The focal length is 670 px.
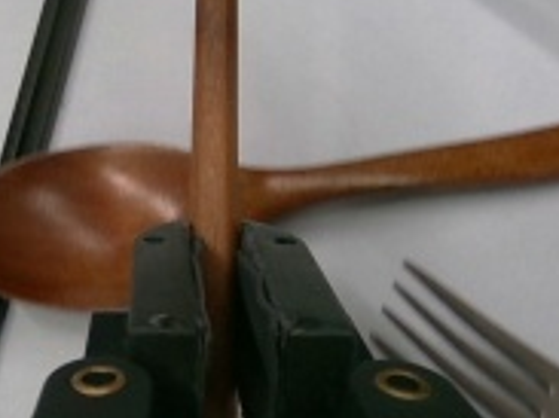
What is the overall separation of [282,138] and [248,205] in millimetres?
30

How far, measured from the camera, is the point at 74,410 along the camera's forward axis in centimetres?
6.0

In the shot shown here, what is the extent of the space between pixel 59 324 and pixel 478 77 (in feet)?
0.390

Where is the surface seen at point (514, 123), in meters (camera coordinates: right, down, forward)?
(0.054, -0.020, 0.171)

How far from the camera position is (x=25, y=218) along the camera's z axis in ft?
0.458

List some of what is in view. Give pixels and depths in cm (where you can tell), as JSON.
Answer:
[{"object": "thin brown wooden chopstick", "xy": [212, 44]}, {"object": "wooden spoon", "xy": [111, 218], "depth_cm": 14.2}, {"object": "metal fork", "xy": [490, 349], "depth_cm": 14.2}]

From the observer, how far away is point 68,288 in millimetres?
136

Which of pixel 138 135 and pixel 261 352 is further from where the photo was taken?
pixel 138 135

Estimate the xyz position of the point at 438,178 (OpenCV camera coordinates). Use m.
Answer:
(0.033, -0.007, 0.154)

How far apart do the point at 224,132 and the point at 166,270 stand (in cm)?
2.3

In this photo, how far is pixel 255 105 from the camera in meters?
0.174

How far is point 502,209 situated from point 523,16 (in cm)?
5.9

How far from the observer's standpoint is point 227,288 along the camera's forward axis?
0.091m

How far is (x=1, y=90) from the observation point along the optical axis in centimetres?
17.9

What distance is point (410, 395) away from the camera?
0.068 m

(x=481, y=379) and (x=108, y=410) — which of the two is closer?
(x=108, y=410)

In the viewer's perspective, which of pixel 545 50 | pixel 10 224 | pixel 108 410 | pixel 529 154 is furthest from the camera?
pixel 545 50

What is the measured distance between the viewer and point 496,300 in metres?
0.148
